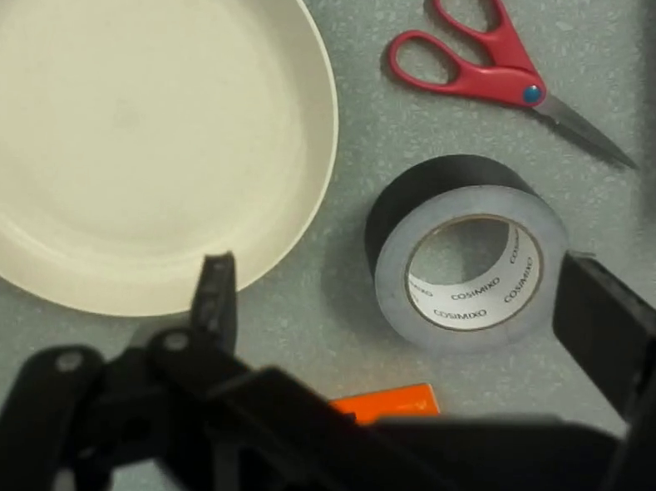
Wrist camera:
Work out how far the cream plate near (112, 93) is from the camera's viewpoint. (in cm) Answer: approx. 36.8cm
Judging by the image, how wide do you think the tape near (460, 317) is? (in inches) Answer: approx. 4.4in
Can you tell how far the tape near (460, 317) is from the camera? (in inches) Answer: approx. 15.4in
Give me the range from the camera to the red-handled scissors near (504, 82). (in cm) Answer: approx. 35.8cm
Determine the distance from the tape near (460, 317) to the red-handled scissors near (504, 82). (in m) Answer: approx. 0.149m
